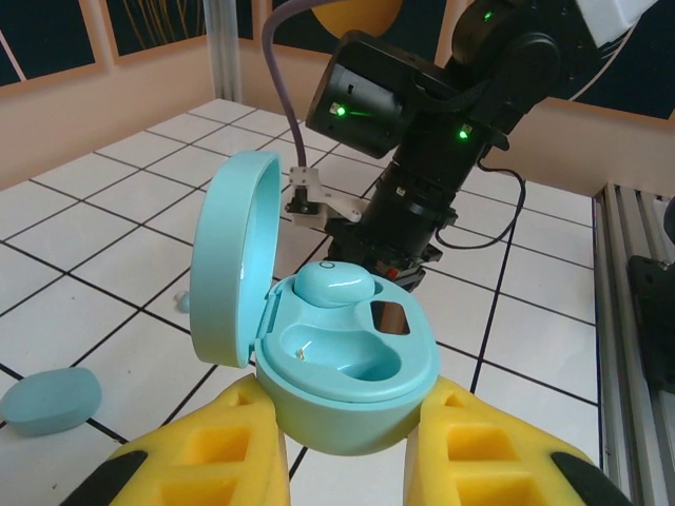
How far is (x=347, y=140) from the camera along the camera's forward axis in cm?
28.5

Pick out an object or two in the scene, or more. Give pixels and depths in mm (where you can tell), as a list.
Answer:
- open light-blue charging case [352, 369]
- small loose earbud [182, 303]
- closed case [51, 397]: 290 mm

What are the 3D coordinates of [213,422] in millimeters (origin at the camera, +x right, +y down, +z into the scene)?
(-21, 28, 70)

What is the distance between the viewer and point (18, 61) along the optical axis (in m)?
0.511

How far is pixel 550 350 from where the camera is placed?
387mm

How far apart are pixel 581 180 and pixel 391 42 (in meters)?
0.390

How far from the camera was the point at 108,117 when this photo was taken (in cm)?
64.5

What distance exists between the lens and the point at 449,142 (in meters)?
0.280

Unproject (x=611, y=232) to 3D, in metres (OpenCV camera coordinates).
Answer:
(0.371, -0.031, 0.556)

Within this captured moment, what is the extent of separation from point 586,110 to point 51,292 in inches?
29.19

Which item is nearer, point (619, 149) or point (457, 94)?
point (457, 94)

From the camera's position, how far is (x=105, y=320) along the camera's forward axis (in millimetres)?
375

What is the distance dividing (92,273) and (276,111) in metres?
0.548

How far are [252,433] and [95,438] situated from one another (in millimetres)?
293

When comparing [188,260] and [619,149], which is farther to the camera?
[619,149]

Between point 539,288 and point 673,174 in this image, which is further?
point 673,174

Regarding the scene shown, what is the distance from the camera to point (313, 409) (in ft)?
0.243

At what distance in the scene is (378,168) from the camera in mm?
649
